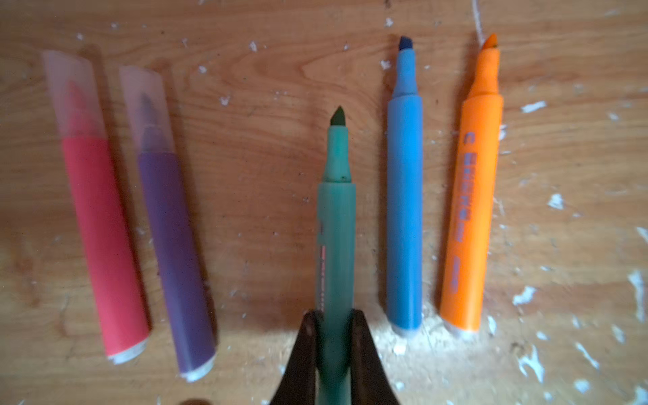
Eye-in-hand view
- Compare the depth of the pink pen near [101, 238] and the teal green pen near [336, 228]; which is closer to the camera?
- the teal green pen
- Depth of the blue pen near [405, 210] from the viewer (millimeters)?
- 99 millimeters
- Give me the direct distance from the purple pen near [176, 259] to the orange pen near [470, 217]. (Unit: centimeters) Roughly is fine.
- 13 centimeters
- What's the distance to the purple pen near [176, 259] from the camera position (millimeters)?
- 104 millimeters
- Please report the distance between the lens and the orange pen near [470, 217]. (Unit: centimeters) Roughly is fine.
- 10 centimeters
